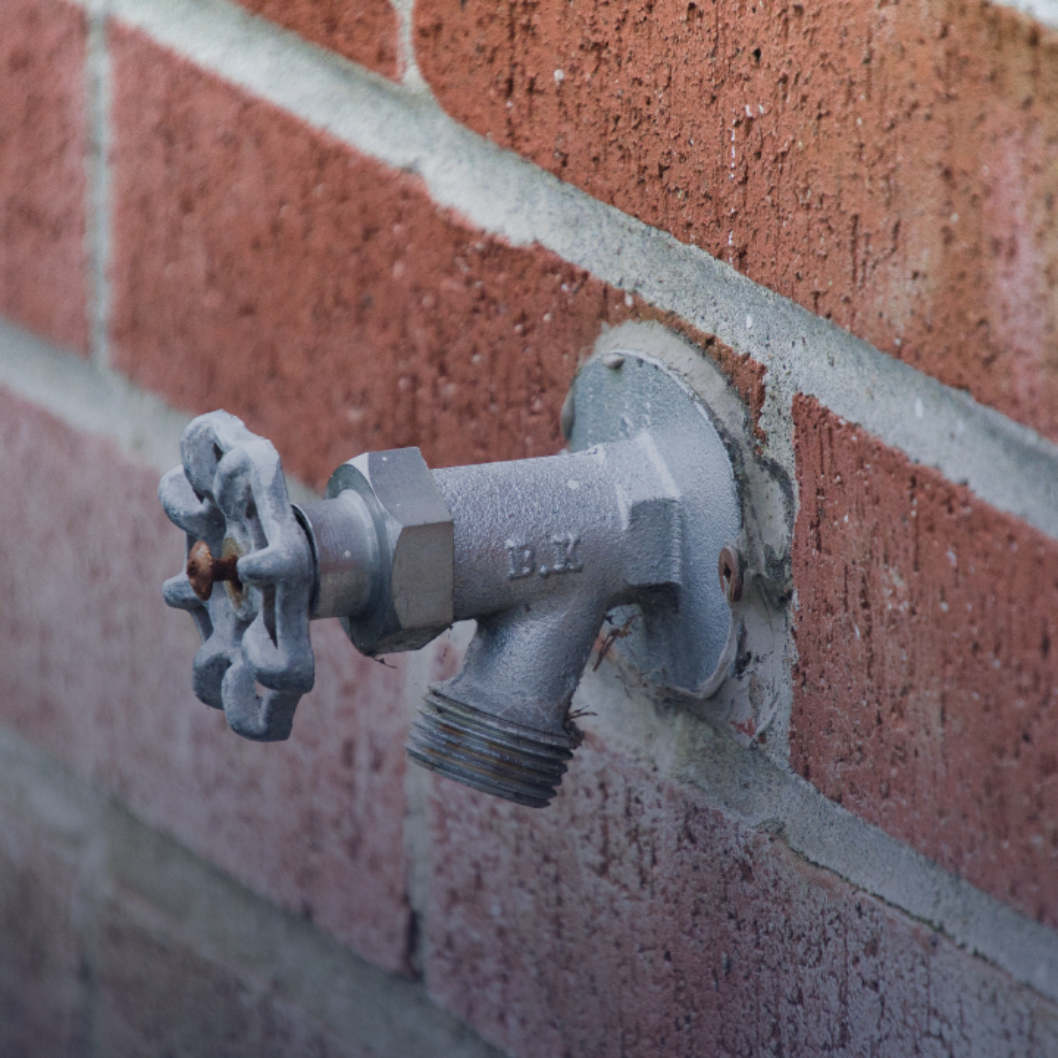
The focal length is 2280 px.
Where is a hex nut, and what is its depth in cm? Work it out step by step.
Location: (401, 551)
Edges: (394, 448), (410, 648)
Size in pixels = sqrt((410 - 394)^2 + (648 - 448)^2) = 201 px
True size: about 3.1 cm
Distance from the camera = focal length * true size / size in pixels = 2280 * 3.1 / 201 = 35.2 cm
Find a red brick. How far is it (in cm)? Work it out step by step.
Location: (332, 288)
Edges: (116, 182), (756, 407)
Size in pixels = sqrt((756 - 116)^2 + (407 - 182)^2) = 678 px
True size: about 13.5 cm
Distance from the camera = focal length * true size / size in pixels = 2280 * 13.5 / 678 = 45.4 cm
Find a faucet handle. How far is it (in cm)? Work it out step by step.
Location: (247, 573)
Edges: (215, 412), (268, 741)
Size in pixels = sqrt((268 - 215)^2 + (741 - 412)^2) = 333 px
True size: about 5.1 cm
Distance from the camera = focal length * true size / size in pixels = 2280 * 5.1 / 333 = 34.9 cm
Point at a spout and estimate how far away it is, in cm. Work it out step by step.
Location: (510, 704)
Edges: (462, 782), (581, 600)
Size in pixels = sqrt((581 - 462)^2 + (782 - 600)^2) = 217 px
True size: about 3.5 cm
Distance from the camera = focal length * true size / size in pixels = 2280 * 3.5 / 217 = 36.8 cm
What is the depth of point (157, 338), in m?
0.503
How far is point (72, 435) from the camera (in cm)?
54.2
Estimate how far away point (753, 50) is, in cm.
35.6
